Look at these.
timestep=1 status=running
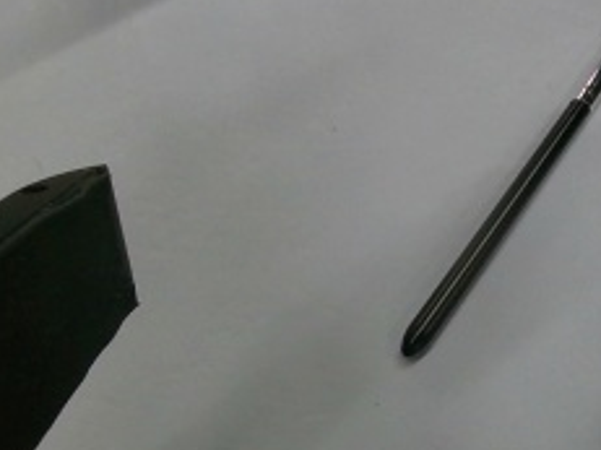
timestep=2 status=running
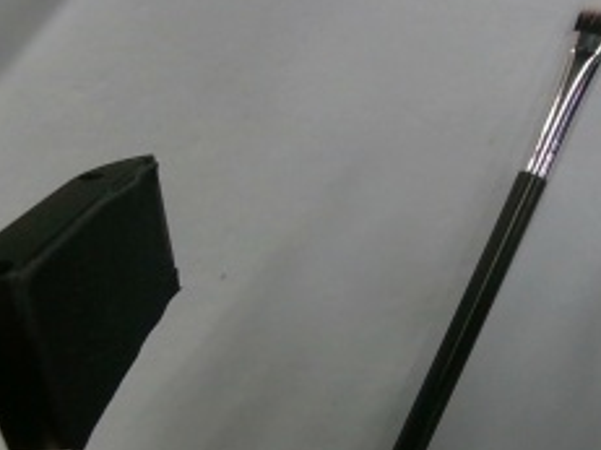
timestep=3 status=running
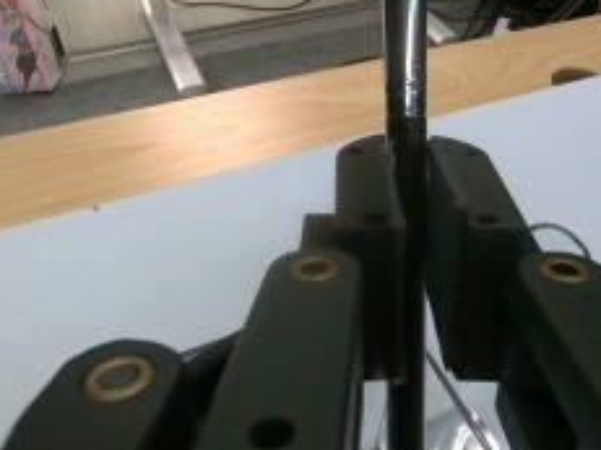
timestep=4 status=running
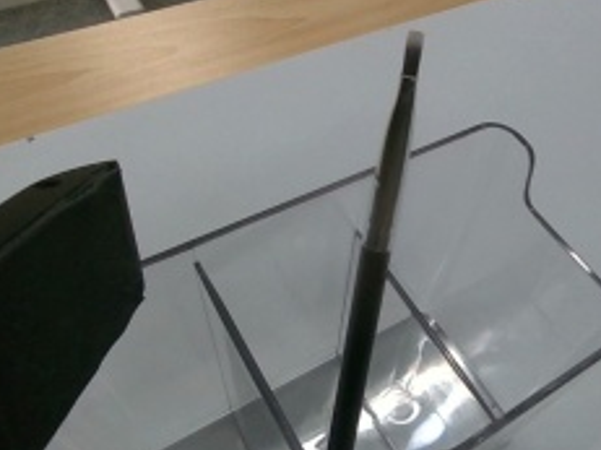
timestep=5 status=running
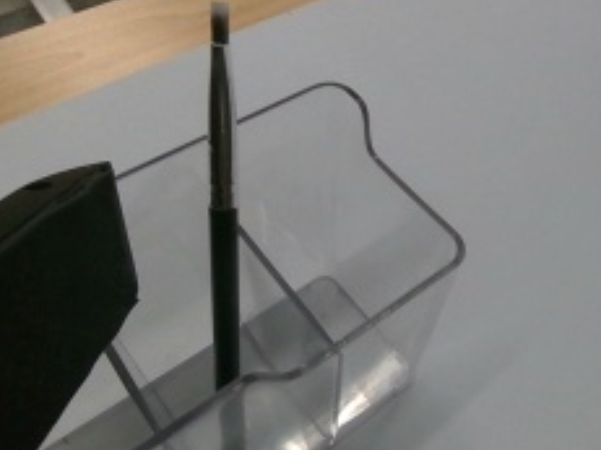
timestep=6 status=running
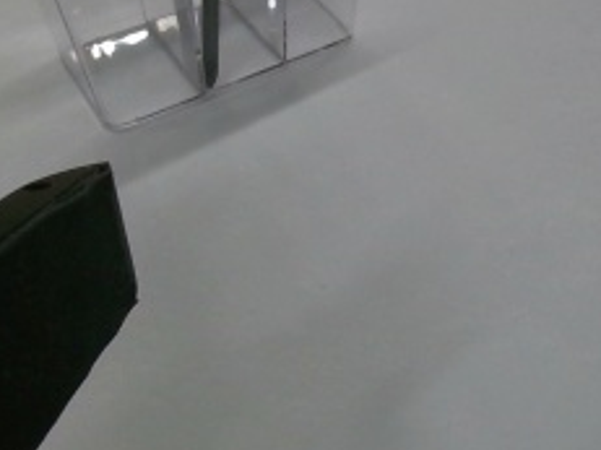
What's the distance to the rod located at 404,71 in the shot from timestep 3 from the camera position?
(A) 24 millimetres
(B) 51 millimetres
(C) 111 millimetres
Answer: (C)
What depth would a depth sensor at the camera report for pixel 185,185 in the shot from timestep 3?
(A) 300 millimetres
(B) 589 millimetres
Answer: (A)
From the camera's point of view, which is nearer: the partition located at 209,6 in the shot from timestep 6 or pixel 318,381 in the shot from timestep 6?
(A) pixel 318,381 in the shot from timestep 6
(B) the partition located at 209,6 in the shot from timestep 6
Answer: (A)
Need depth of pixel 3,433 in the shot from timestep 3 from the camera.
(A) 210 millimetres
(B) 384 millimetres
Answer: (A)
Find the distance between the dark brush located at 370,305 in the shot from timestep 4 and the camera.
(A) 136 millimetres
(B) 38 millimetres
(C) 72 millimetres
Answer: (A)
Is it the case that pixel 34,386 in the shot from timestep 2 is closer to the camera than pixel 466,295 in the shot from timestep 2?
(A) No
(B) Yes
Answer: (B)
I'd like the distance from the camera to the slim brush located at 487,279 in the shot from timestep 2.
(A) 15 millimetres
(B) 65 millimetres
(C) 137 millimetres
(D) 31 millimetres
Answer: (C)
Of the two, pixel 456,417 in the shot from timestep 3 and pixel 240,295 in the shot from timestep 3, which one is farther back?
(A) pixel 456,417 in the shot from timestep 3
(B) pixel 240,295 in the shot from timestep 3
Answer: (B)
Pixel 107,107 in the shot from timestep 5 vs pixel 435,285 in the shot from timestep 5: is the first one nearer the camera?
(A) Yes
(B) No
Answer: (B)
